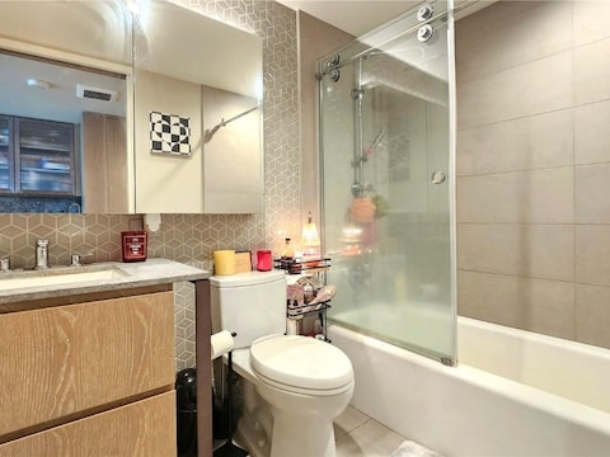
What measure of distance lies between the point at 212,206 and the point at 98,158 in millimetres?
541

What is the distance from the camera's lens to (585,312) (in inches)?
72.8

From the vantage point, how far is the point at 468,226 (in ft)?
7.59

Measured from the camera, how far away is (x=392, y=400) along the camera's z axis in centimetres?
173

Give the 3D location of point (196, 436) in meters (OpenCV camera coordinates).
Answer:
(-0.39, 0.75, 1.19)

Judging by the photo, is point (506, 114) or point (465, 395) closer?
point (465, 395)

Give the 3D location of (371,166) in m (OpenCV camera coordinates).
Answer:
(0.42, -0.39, 2.14)

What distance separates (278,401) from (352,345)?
78 centimetres

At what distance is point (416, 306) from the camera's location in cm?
181

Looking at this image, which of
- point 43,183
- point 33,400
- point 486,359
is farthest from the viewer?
point 486,359

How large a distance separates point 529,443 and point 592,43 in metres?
1.96

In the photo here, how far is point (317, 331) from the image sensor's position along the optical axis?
2.21 m

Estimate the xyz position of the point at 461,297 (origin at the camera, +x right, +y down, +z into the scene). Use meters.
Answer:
(1.09, 0.48, 2.37)

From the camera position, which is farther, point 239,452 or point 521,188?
point 521,188

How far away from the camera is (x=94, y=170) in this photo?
4.49 ft

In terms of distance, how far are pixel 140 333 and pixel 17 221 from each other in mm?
721

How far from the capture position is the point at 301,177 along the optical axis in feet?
7.02

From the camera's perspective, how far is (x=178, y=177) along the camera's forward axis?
5.29 feet

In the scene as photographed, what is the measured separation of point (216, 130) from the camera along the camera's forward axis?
173 centimetres

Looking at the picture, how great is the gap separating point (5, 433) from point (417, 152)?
193cm

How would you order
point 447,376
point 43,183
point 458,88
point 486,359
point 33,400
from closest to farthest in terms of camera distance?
point 33,400, point 43,183, point 447,376, point 486,359, point 458,88

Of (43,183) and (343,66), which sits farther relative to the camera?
(343,66)

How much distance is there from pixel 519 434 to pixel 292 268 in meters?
1.20
